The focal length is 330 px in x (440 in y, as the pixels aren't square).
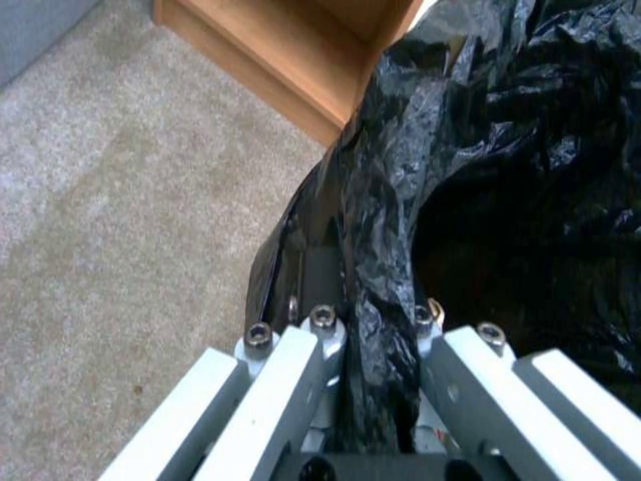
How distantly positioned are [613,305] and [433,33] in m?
0.175

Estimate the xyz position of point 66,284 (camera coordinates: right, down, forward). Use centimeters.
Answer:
(-27.8, 3.7, 35.6)

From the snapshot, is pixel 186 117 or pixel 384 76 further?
pixel 186 117

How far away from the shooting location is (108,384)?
337 mm

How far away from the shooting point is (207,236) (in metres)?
0.461

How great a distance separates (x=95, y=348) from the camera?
34.4 centimetres

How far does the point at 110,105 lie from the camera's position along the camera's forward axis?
471mm

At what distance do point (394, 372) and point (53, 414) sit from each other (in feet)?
1.196

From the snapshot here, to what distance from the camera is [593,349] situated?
193 mm

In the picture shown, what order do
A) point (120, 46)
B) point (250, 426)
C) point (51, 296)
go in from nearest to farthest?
point (250, 426) → point (51, 296) → point (120, 46)

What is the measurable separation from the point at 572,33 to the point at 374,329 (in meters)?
0.146

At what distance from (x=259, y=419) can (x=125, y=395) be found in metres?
0.347

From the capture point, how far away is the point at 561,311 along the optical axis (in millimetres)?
206

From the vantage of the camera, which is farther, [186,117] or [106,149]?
[186,117]

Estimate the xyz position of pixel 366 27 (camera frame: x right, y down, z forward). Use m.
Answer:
(0.112, -0.381, 0.783)

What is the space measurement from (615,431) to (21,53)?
0.580 metres

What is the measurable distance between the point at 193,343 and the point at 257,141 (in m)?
0.299

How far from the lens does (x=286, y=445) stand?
0.232 feet

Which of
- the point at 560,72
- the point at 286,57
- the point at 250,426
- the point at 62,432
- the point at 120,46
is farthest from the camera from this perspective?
the point at 286,57

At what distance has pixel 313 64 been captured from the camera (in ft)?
2.128

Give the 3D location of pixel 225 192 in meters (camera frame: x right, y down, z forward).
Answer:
(-0.146, -0.055, 0.506)

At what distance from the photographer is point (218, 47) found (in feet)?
1.962
